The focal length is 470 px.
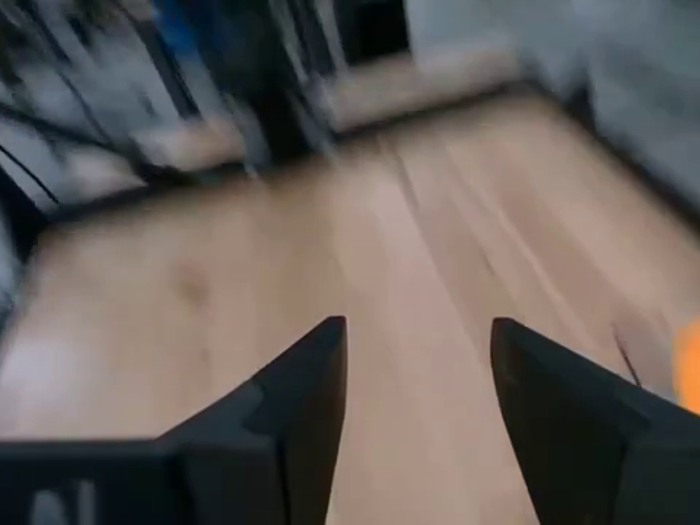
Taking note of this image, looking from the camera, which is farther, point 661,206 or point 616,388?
point 661,206

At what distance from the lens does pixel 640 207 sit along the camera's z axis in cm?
44.5

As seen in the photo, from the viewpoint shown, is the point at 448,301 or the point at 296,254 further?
the point at 296,254

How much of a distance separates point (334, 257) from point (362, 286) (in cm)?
5.3

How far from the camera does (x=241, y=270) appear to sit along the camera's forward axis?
0.521m

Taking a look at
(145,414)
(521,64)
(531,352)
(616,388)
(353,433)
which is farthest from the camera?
(521,64)

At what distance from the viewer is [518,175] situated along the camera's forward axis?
0.518 metres

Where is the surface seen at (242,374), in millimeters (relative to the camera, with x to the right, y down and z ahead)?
(-94, 99, 431)

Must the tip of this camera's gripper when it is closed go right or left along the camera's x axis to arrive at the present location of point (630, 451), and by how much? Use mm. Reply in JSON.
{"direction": "right", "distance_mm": 17}

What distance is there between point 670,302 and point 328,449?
0.392 metres

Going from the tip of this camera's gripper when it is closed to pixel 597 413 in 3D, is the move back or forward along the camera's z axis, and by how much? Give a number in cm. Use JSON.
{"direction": "back", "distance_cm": 4.2}

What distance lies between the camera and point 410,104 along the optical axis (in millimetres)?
652

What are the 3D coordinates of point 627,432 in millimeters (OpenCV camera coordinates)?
(36, 22, 59)

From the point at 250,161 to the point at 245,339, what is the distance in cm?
28.7

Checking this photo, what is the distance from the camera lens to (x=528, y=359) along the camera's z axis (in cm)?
9.0

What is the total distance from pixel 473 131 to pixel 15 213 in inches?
22.89

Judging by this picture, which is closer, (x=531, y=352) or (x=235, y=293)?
(x=531, y=352)

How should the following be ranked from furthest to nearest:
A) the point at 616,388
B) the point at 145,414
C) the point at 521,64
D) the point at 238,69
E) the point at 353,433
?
the point at 521,64, the point at 238,69, the point at 145,414, the point at 353,433, the point at 616,388

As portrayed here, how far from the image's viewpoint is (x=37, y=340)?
0.524m

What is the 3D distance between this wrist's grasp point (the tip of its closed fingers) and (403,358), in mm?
303

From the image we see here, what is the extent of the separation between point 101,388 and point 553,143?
540 mm

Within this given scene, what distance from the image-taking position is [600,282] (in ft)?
1.320

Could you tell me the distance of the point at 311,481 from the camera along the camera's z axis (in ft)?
0.246

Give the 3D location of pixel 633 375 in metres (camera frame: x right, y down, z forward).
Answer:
(0.214, 0.085, 0.343)

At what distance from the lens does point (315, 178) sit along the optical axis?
60.1cm

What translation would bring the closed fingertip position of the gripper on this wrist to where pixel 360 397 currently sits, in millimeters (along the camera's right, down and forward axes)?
(-9, 91, 281)

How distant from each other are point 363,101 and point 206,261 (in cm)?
32.0
